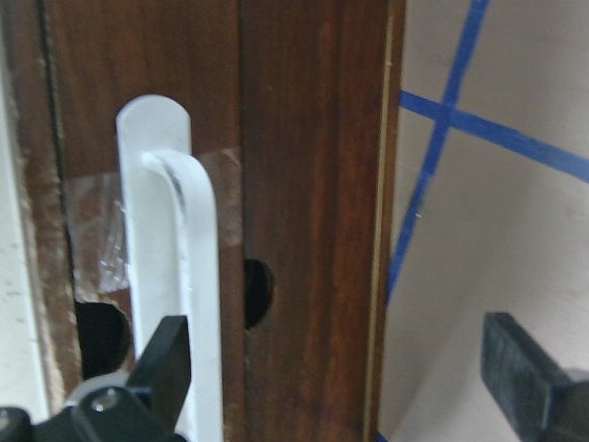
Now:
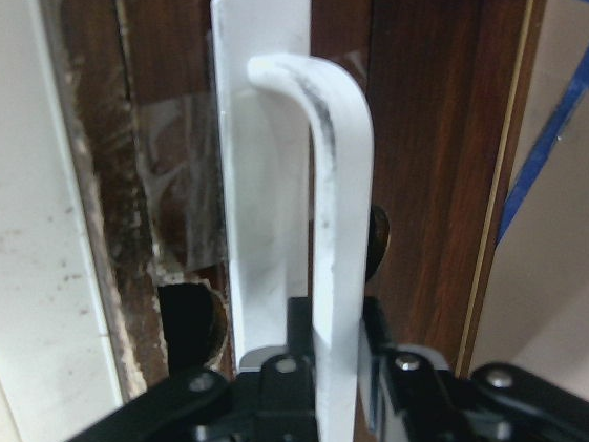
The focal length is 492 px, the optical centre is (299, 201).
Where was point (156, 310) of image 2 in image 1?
[72, 322]
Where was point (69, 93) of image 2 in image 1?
[19, 171]
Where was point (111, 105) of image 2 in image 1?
[45, 178]
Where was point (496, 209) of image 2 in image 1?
[380, 273]
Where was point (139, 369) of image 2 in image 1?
[57, 367]
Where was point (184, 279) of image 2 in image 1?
[97, 299]
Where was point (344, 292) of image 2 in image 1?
[202, 307]
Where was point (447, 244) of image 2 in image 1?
[335, 299]
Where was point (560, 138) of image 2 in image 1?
[418, 215]
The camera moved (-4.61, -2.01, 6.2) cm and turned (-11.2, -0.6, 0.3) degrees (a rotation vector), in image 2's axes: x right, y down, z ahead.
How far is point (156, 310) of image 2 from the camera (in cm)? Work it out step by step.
Match in image 1: (72, 322)
Lens distortion: small
Corrected for the turn = (72, 322) rotated by (11.2, 0.6, -0.3) degrees = (85, 224)
Shift in y = 224 − 310 = -86 px
Pixels from centre = 224 − 201 = 23 px
Depth = (focal length × move down − pixels from centre × move ahead) / shift = (492 × (-2.01) − 23 × 6.2) / (-86) = (-988.92 − 142.6) / (-86) = -1131.52 / (-86) = 13.2 cm
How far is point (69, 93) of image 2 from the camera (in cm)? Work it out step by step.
Match in image 1: (19, 171)
Lens distortion: small
Corrected for the turn = (19, 171) rotated by (11.2, 0.6, -0.3) degrees = (17, 74)
Shift in x = 17 − 69 = -52 px
Pixels from centre = 17 − 299 = -282 px
Depth = (focal length × move right − pixels from centre × move ahead) / shift = (492 × (-4.61) − (-282) × 6.2) / (-52) = (-2268.12 − (-1748.4)) / (-52) = -519.72 / (-52) = 10.0 cm
